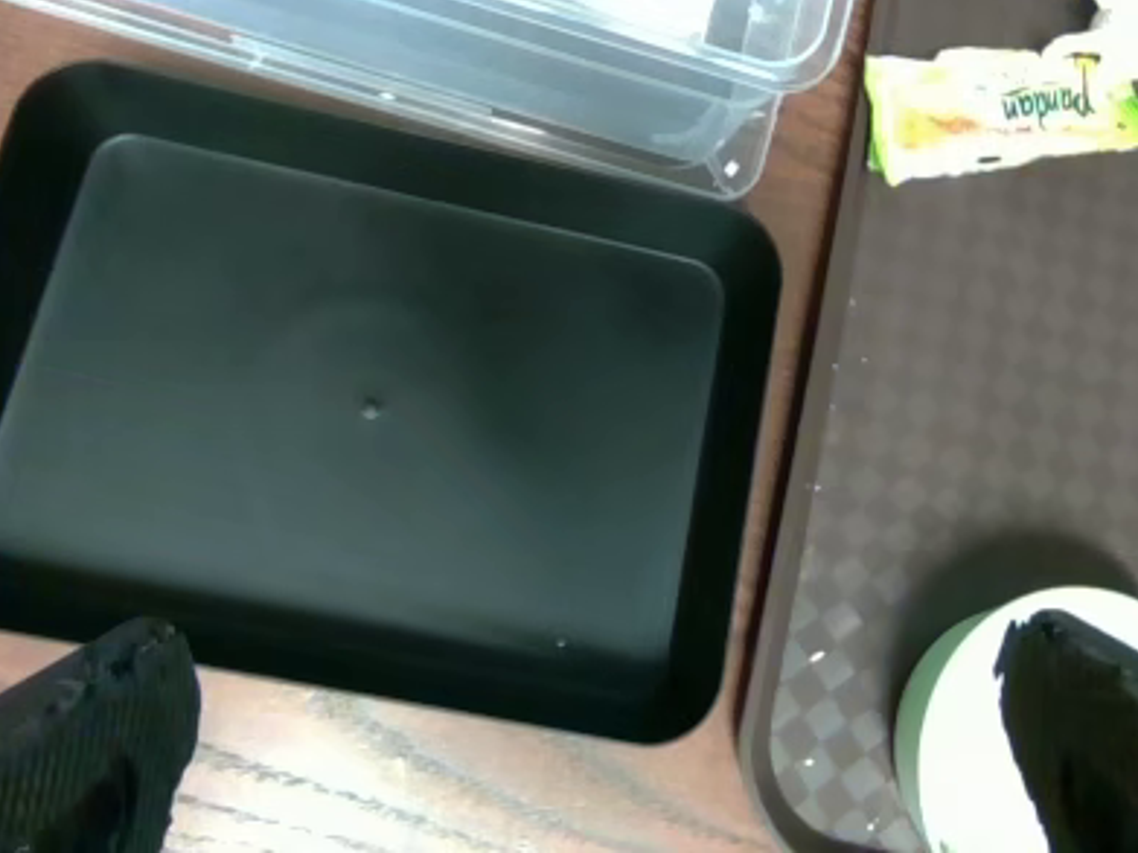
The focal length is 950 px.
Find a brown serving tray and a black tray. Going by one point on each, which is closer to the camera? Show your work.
Brown serving tray: pixel (1066, 426), depth ~ 38.1 cm
Black tray: pixel (330, 417), depth ~ 34.2 cm
Depths: 34.2 < 38.1
Answer: black tray
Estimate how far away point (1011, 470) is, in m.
0.374
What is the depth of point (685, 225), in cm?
36.0
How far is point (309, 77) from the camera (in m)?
0.364
